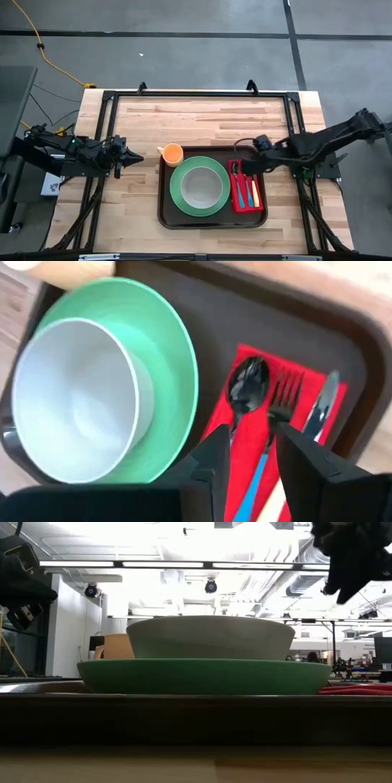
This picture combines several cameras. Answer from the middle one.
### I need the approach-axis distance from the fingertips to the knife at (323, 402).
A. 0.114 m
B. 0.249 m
A.

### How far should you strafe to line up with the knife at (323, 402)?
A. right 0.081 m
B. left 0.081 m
A.

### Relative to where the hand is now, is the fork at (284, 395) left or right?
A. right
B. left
A.

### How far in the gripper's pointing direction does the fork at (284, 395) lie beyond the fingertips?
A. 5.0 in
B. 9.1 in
A.

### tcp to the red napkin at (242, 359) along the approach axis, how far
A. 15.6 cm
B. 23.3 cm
A.

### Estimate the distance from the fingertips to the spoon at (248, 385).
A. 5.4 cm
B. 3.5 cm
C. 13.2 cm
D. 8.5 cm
C.

